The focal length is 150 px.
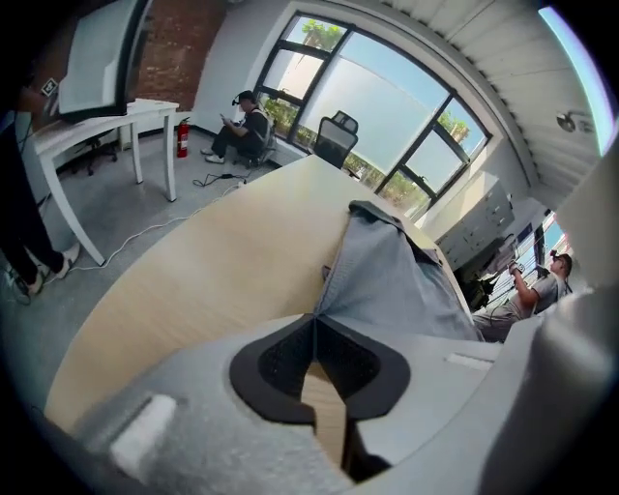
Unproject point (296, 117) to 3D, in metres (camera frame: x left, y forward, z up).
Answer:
(0.229, 1.788, 1.916)

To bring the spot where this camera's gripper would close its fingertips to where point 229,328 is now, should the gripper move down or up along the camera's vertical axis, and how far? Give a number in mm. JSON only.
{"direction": "down", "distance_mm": 22}

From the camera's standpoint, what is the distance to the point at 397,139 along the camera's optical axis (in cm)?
169.0

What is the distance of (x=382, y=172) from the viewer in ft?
6.744

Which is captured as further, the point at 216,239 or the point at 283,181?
the point at 283,181

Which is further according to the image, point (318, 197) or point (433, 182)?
point (433, 182)

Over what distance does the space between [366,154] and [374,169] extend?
11.08 inches

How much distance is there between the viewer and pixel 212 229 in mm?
161

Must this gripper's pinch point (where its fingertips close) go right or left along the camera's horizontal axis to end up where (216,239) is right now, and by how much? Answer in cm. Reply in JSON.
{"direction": "left", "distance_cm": 12.2}

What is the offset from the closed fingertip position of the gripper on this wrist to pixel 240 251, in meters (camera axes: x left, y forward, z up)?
(0.093, 0.054, 0.044)

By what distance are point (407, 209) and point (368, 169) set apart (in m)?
0.998

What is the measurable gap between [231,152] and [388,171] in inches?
91.20

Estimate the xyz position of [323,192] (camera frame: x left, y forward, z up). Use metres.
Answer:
(-0.032, 0.384, 0.140)

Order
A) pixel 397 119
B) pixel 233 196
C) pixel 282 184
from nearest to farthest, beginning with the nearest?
pixel 233 196
pixel 282 184
pixel 397 119

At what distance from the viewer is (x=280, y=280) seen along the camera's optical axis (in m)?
0.167

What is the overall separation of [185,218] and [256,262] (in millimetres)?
1190

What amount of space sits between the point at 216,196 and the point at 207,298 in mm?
1434

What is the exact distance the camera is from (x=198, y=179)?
121.4 centimetres

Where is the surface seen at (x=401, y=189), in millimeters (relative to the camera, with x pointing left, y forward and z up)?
(-1493, 2110, 915)

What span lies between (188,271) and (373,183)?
8.528 feet

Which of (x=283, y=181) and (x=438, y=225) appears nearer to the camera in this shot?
(x=283, y=181)

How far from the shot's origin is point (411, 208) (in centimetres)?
225.8

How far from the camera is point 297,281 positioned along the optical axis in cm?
17.6

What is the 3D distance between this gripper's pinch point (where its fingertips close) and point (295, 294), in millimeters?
61

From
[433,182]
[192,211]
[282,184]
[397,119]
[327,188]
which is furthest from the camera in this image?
[433,182]

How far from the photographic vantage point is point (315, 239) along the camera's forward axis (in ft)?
0.800

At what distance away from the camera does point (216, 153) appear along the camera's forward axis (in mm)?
1456
